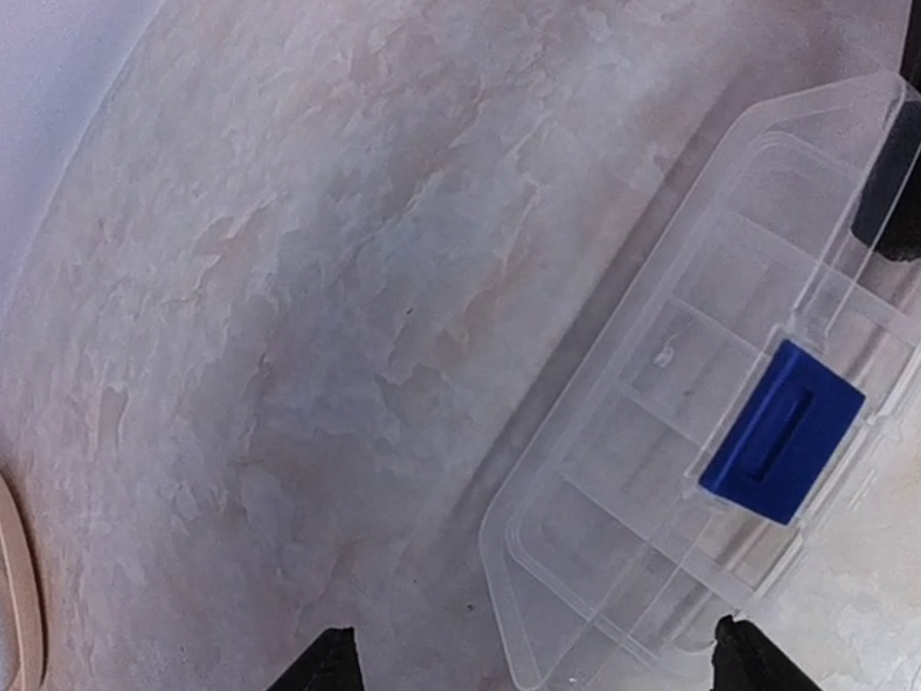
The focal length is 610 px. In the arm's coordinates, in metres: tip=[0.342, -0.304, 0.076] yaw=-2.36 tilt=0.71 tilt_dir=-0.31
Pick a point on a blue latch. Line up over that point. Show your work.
Blue latch: pixel (798, 413)
Going straight down, the gripper lands at: (630, 577)
Offset right in the image ≈ 0.043 m
Offset up in the image ≈ 0.039 m
Image right, in the arm's axes = (cos(yaw), sin(yaw)) = (cos(-2.36), sin(-2.36)) = (-0.710, -0.704)
Image up, in the arm's axes = (-sin(yaw), cos(yaw)) = (0.704, -0.710)
Move = offset right × image right + offset up × image up = 0.043 × (-0.710, -0.704) + 0.039 × (0.704, -0.710) = (-0.003, -0.058) m
Goal = tip + move = (0.342, -0.304) + (-0.003, -0.058) = (0.339, -0.362) m
Distance to move = √((-0.003)² + (-0.058)²) = 0.058 m
Lined up before the move (within 0.02 m)? 0.058 ≥ 0.02, so no
